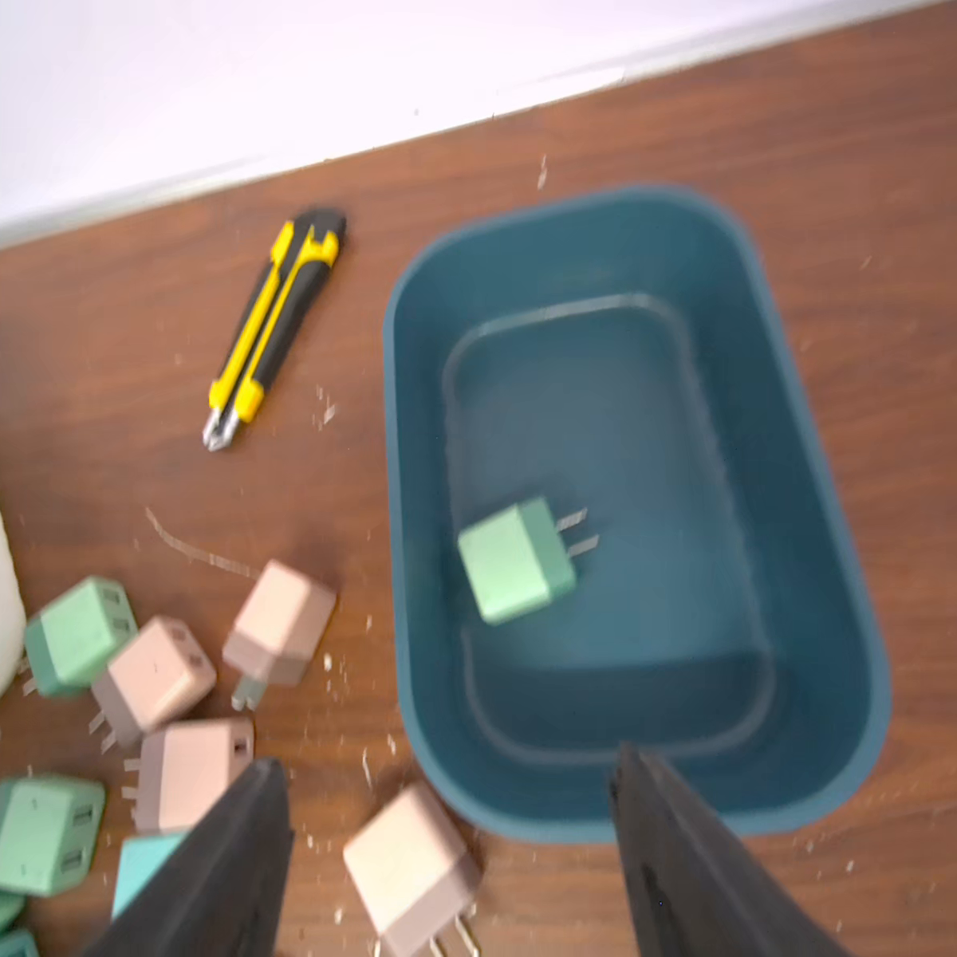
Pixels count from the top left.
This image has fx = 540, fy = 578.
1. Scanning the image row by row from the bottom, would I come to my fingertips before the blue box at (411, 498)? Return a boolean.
true
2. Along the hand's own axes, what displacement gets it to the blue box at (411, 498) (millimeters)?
left: 11, down: 25, forward: 148
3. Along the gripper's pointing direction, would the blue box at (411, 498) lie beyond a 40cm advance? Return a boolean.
false
